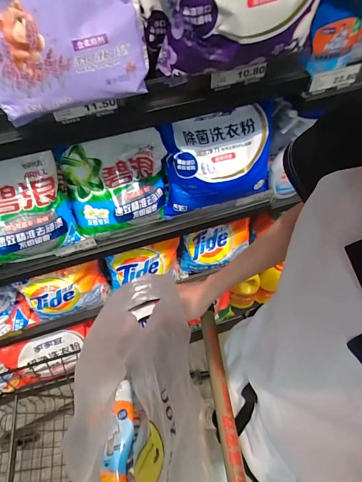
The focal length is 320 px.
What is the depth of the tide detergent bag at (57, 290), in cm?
88.4
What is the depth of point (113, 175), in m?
0.62
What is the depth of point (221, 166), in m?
0.62
